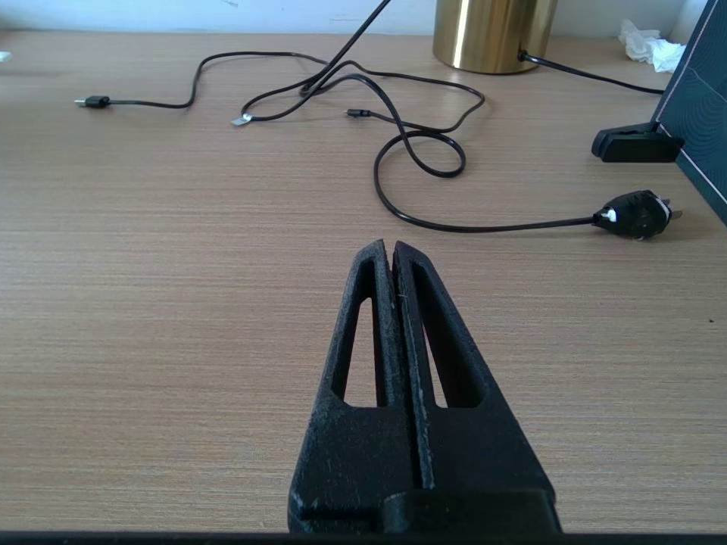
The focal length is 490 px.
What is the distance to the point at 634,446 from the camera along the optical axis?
8.84 inches

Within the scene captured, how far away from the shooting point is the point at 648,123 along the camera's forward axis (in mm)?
404

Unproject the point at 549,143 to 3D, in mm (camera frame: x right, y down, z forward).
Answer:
(153, -107, 409)

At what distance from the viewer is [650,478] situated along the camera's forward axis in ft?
0.70

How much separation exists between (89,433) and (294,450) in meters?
0.10

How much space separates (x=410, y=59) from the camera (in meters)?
0.53

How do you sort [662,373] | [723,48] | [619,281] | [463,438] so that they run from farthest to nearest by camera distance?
[723,48] → [619,281] → [662,373] → [463,438]

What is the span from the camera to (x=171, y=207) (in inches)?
13.34

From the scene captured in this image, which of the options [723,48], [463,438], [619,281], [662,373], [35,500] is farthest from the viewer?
[723,48]

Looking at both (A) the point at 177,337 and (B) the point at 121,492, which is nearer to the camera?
(B) the point at 121,492

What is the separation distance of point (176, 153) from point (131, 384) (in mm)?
215

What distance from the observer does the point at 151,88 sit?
464 mm

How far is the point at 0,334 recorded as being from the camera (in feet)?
0.84

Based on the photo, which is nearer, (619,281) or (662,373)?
(662,373)

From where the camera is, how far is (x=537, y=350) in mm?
262

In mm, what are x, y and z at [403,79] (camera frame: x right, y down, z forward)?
(38, -191, 487)

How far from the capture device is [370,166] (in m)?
0.38

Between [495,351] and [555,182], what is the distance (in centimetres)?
17.2

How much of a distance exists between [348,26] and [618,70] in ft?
0.98

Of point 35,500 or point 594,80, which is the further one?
point 594,80

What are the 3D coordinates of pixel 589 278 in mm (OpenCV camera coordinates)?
(137, 4, 301)

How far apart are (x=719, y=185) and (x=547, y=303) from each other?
0.579 feet

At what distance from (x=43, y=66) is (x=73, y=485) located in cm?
46.9
